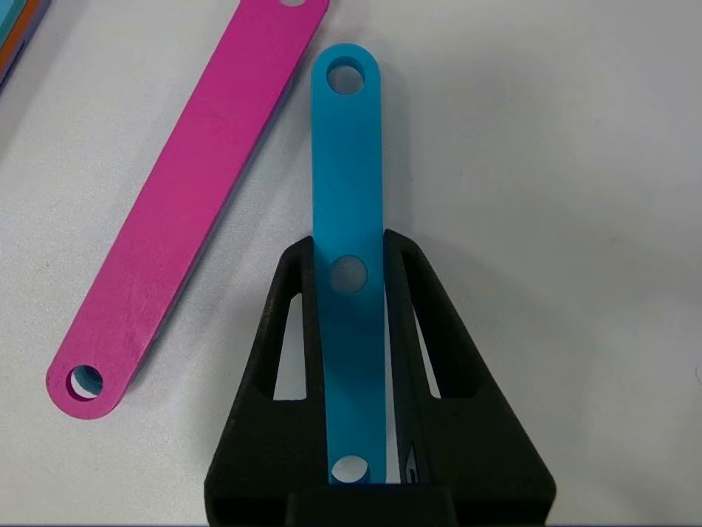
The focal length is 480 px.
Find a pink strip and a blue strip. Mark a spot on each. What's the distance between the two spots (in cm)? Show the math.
Pink strip: at (269, 32), depth: about 12.0 cm
Blue strip: at (345, 115), depth: about 12.4 cm
Offset in the image plane: about 2.8 cm
Depth offset = 12.4 - 12.0 = 0.4 cm
Distance = sqrt(offset in the image plane^2 + depth offset^2) = sqrt(2.8^2 + 0.4^2) = 2.8 cm
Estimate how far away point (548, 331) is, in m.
0.133
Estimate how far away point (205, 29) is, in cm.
13.2
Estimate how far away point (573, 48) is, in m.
0.133
